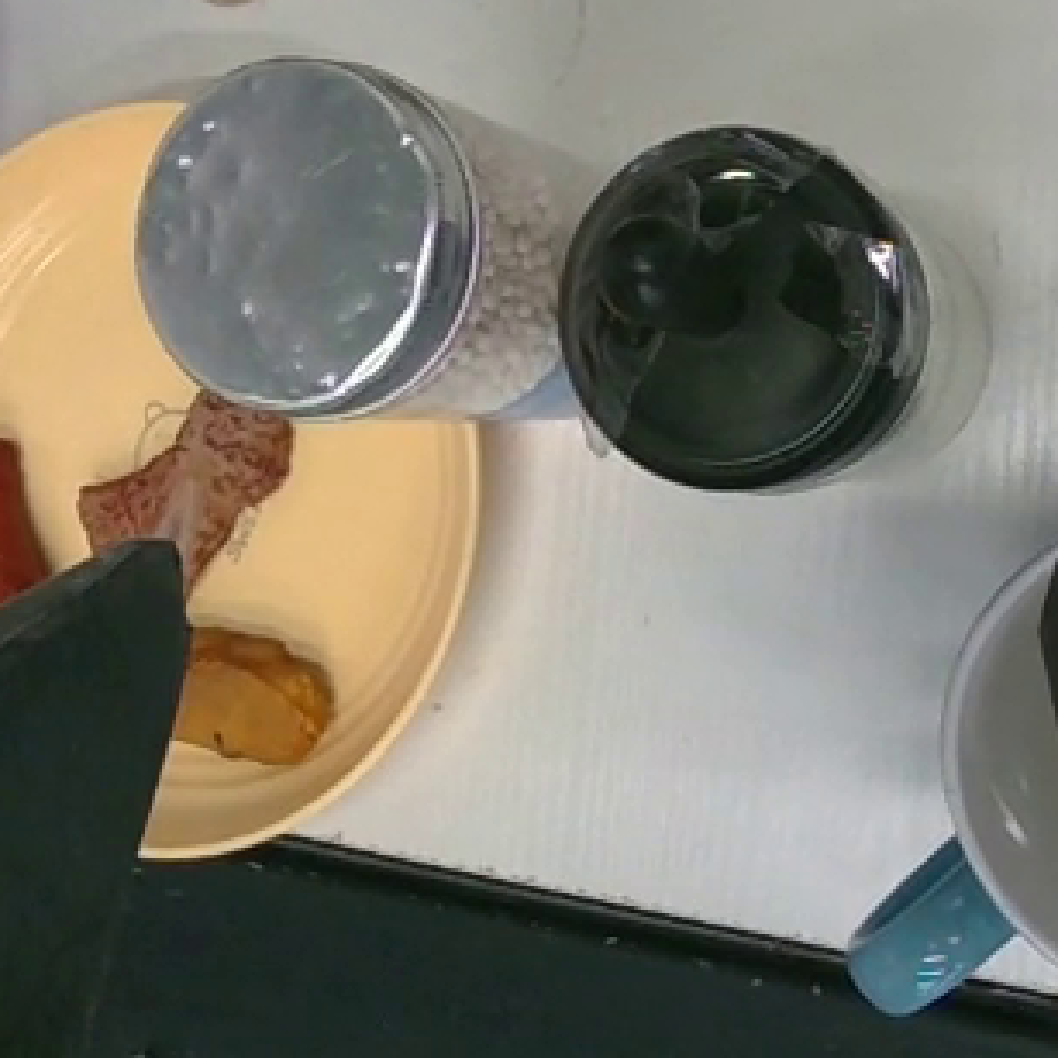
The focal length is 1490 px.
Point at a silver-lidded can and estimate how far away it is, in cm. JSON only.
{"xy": [353, 218], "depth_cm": 23.0}
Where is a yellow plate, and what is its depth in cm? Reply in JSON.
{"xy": [18, 356], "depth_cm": 43.5}
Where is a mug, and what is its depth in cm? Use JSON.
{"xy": [1004, 883], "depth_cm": 23.9}
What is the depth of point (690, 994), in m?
0.367
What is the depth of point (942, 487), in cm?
34.8
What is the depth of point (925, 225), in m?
0.350
